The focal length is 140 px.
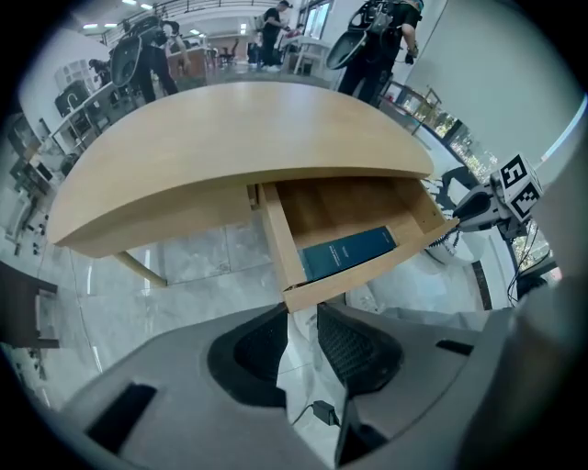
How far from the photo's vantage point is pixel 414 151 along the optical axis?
23.2 centimetres

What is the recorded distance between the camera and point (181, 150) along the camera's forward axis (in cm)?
10.8

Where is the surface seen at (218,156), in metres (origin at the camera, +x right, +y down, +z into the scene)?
(-0.076, -0.075, 0.110)

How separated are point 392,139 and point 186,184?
35.3 cm

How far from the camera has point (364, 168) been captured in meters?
0.144

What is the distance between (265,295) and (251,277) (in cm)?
8.3

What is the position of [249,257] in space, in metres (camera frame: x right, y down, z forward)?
(-0.191, 0.084, 0.513)

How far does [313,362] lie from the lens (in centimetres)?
38.3

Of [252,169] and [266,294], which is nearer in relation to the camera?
[252,169]

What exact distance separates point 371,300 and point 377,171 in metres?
0.499

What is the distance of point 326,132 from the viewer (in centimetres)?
16.5

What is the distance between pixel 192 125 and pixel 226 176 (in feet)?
0.448

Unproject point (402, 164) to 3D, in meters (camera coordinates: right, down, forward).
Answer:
(0.163, -0.112, 0.176)

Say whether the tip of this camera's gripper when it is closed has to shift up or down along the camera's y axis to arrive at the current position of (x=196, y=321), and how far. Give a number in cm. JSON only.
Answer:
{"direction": "down", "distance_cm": 24.7}

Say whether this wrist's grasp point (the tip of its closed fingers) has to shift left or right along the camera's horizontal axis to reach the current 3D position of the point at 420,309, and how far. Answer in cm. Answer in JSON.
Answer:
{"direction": "right", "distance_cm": 61.8}

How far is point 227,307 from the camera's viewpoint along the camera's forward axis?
0.419 m

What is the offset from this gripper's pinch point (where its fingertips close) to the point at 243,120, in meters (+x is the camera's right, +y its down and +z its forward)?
(-0.082, -0.208, 0.038)

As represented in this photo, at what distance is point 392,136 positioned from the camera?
0.237 metres

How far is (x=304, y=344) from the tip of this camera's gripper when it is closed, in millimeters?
437

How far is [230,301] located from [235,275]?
0.094 metres

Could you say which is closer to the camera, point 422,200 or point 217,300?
point 422,200

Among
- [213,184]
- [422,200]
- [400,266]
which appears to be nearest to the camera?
[213,184]

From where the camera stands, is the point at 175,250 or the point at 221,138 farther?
the point at 175,250

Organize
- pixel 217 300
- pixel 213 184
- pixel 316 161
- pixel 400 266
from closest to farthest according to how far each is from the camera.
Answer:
pixel 213 184
pixel 316 161
pixel 217 300
pixel 400 266

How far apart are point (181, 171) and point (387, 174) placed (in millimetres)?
242

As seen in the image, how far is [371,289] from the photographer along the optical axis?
54.7 cm

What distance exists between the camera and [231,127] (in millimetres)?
137
